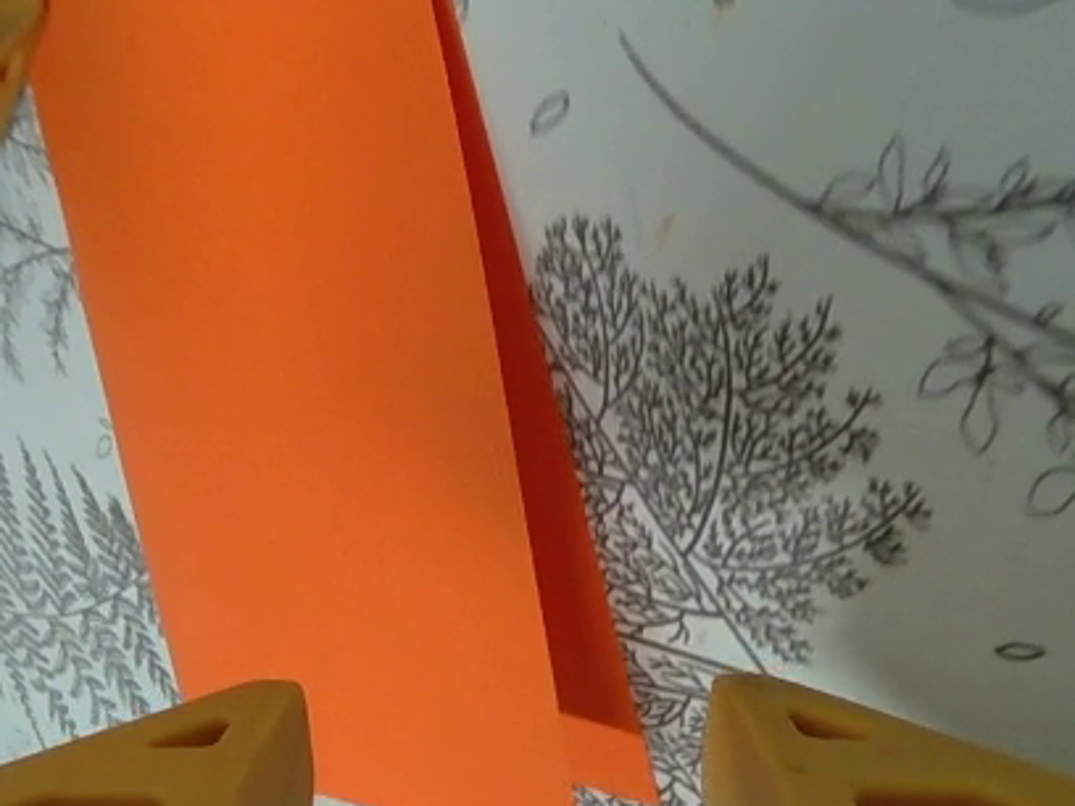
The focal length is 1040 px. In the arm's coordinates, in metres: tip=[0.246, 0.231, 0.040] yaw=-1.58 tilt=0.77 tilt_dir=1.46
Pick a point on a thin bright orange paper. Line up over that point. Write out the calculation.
Thin bright orange paper: pixel (256, 104)
Going straight down, the gripper lands at: (679, 604)
Offset right in the image ≈ -0.066 m
Offset up in the image ≈ 0.046 m
Image right, in the arm's axes = (cos(yaw), sin(yaw)) = (cos(-1.58), sin(-1.58)) = (-0.009, -1.000)
Image up, in the arm's axes = (-sin(yaw), cos(yaw)) = (1.000, -0.009)
Move = offset right * image right + offset up * image up = -0.066 * (-0.009, -1.000) + 0.046 * (1.000, -0.009) = (0.047, 0.066) m
Target = tip + move = (0.246, 0.231) + (0.047, 0.066) = (0.293, 0.297) m
Distance to move = sqrt(0.047^2 + 0.066^2) = 0.081 m
Already lined up (within 0.02 m)? 0.081 >= 0.02, so no
